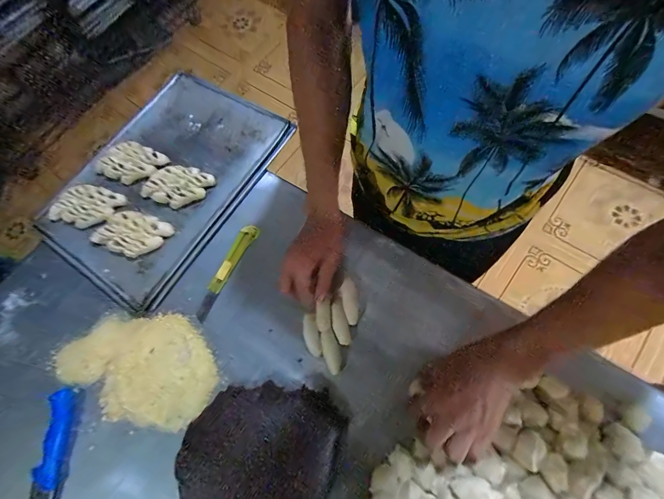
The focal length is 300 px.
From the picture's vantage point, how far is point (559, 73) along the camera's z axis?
9.04 inches

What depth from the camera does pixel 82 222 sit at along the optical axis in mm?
581

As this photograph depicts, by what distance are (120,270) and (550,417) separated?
71.2 cm

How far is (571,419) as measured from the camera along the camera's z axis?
0.391 metres

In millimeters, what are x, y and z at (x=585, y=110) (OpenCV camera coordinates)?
(203, -111, 244)

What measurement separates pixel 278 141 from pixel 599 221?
1383 millimetres

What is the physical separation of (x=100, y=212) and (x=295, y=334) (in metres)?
0.440

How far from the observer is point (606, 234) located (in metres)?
1.242

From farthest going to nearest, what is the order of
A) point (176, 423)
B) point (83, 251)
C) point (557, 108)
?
point (83, 251) > point (176, 423) > point (557, 108)

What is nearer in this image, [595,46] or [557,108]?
[595,46]

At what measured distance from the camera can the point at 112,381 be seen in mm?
489

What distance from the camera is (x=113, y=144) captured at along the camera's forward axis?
619 mm

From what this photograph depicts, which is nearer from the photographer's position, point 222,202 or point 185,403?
point 185,403

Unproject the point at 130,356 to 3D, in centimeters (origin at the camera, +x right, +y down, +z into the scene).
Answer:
(-33.2, 17.6, 50.0)

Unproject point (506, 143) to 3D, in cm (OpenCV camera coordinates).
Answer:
(17.9, -10.9, 31.1)

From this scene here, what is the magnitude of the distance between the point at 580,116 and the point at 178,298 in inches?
23.15

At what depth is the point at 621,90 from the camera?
0.709ft

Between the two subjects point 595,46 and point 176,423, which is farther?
point 176,423

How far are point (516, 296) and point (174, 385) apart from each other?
1275 mm

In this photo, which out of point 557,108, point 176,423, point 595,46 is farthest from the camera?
point 176,423

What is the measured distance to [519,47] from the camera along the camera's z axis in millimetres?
226

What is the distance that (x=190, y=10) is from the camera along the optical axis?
177.2 centimetres

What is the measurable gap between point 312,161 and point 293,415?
0.383 m
